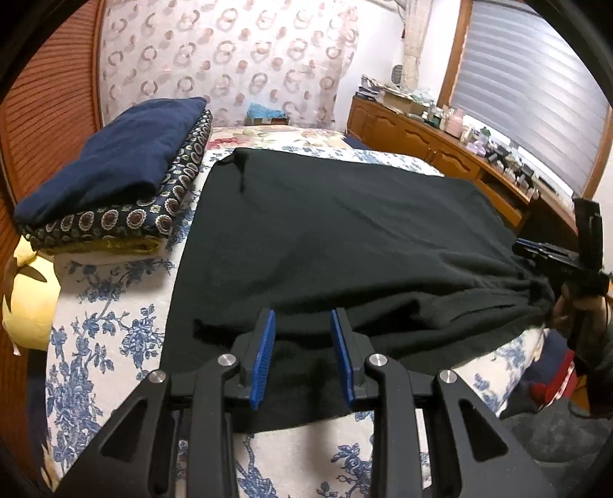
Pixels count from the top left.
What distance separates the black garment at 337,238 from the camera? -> 21.8 cm
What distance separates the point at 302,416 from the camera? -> 11.2 cm
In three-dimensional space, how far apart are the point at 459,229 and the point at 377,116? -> 189.7 cm
